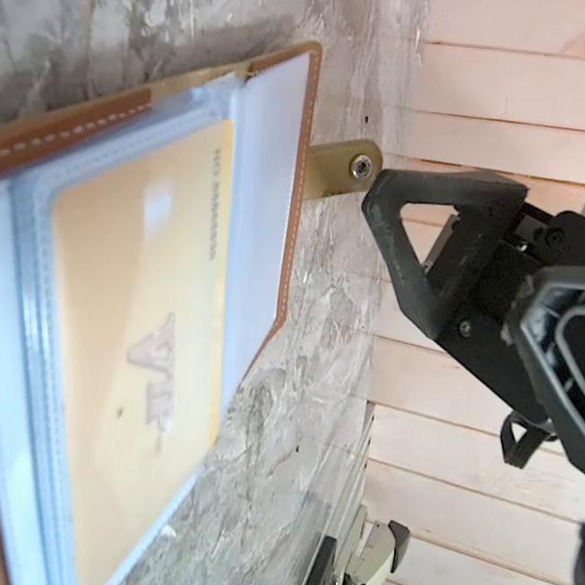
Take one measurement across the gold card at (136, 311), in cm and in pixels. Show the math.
Real size ≈ 8.6 cm
Edges: (126, 557), (143, 157)
Apparent size = √((143 - 126)² + (557 - 157)²) = 400 px
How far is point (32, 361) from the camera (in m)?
0.094
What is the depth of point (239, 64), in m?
0.159
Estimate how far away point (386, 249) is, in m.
0.207
